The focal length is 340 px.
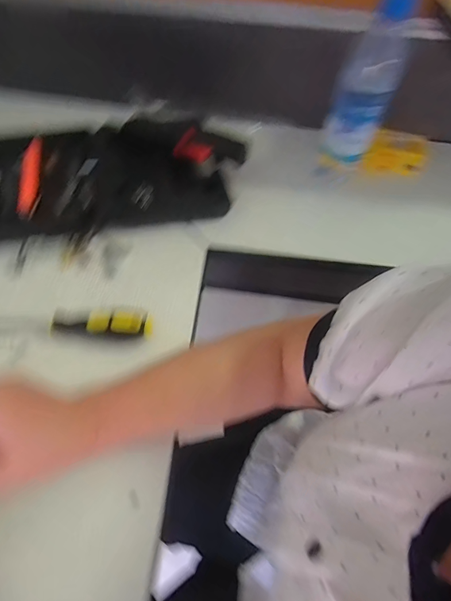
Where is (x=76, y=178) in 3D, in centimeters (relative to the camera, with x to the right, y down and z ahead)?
(-21.0, -17.2, 47.8)

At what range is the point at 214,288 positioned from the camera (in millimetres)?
588

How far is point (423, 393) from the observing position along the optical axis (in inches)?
8.75

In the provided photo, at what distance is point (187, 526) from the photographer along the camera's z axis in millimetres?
540

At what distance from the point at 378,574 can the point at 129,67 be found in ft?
2.460

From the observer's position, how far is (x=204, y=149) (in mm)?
475

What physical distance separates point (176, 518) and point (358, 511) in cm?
42.1

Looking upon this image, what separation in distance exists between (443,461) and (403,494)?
0.112 ft

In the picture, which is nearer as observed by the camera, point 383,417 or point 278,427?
point 383,417

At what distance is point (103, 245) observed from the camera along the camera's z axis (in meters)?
0.430

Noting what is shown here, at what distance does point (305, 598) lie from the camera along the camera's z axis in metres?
0.219

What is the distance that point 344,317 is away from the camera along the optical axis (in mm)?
273

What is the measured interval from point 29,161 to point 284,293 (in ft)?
1.433

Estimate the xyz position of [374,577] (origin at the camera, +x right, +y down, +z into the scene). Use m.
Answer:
(0.085, 0.159, 0.201)

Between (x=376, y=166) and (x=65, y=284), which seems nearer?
(x=65, y=284)

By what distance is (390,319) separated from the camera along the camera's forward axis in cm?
26.3

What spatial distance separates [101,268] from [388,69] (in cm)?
43.0

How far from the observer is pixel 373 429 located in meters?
0.239

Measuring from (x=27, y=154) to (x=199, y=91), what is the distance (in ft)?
1.010

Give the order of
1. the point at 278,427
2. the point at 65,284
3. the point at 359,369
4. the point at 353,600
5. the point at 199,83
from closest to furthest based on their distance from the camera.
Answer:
the point at 353,600 < the point at 359,369 < the point at 65,284 < the point at 278,427 < the point at 199,83

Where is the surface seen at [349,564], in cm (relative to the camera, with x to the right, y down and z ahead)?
(7.4, 15.9, 21.0)

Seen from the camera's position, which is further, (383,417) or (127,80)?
(127,80)

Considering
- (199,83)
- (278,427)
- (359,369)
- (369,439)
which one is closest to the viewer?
(369,439)
